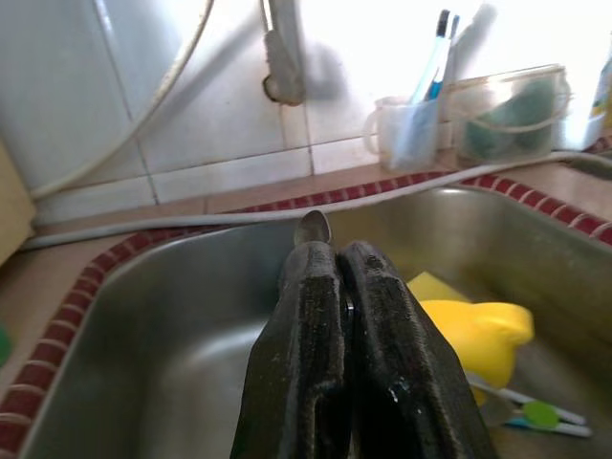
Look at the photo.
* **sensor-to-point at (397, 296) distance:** 7.0cm
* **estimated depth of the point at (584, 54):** 39.3cm
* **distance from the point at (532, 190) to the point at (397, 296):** 35.4cm
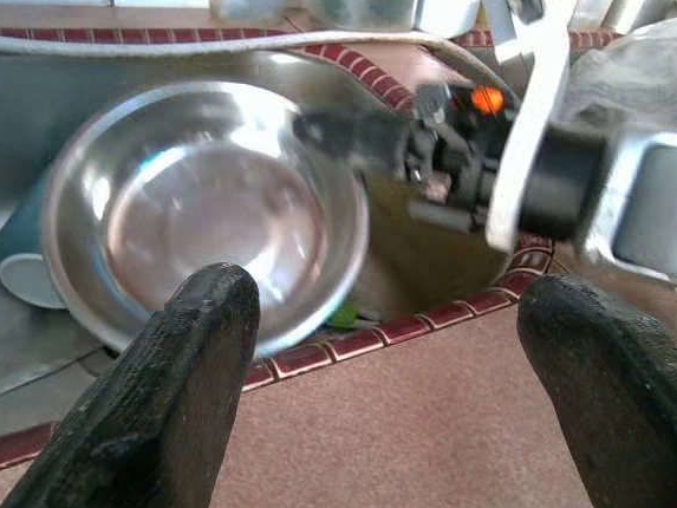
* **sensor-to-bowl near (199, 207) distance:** 26.3cm
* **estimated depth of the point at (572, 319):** 8.1cm
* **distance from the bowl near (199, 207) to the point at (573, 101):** 42.6cm
